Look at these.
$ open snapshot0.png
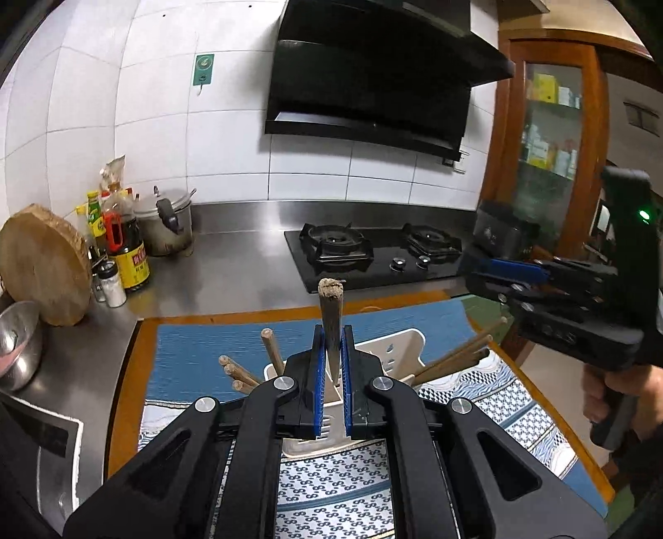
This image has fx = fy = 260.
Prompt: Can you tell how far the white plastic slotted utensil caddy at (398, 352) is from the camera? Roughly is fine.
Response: 0.32 m.

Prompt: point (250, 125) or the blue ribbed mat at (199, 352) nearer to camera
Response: The blue ribbed mat at (199, 352).

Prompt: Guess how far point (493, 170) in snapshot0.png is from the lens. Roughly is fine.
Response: 1.17 m.

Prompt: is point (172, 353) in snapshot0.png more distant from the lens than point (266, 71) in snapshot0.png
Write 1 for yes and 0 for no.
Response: 0

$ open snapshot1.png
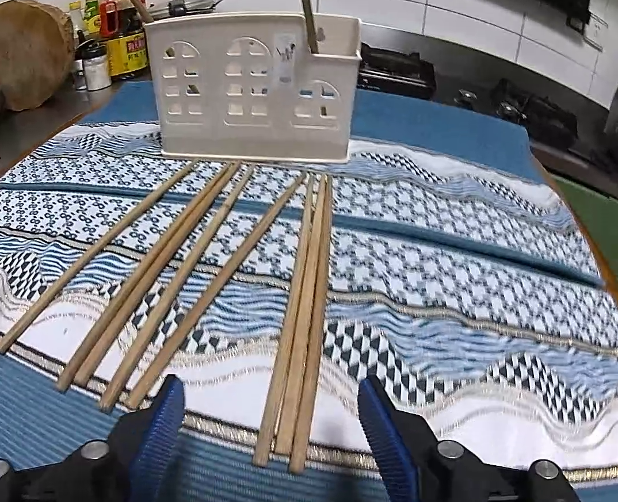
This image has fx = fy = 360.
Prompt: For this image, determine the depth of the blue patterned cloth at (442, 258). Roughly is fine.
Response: 0.25 m.

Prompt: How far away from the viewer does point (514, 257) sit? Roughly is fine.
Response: 0.26 m.

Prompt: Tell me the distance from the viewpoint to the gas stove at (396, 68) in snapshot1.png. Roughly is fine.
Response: 0.76 m.

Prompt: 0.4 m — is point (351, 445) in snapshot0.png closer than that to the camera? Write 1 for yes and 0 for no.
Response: 1

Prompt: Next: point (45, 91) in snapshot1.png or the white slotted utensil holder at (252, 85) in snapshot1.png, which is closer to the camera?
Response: The white slotted utensil holder at (252, 85) in snapshot1.png.

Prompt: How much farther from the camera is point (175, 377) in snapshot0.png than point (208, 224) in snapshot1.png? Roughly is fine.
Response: 0.09 m.

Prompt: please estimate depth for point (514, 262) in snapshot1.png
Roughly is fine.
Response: 0.26 m.

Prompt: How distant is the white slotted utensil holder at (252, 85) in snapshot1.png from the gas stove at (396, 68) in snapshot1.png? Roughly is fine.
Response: 0.62 m.

